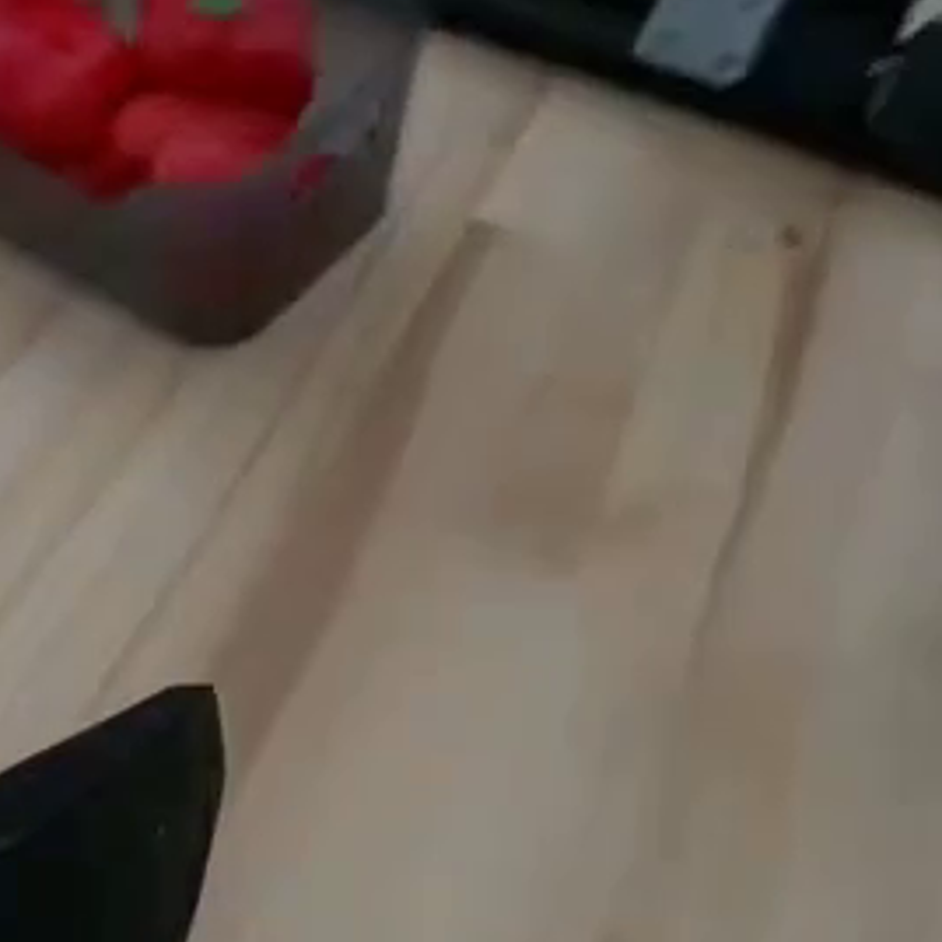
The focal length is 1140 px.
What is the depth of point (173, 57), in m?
0.388
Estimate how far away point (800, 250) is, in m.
0.486
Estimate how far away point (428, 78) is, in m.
0.516
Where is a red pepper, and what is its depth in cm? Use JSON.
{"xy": [229, 15], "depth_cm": 39.4}
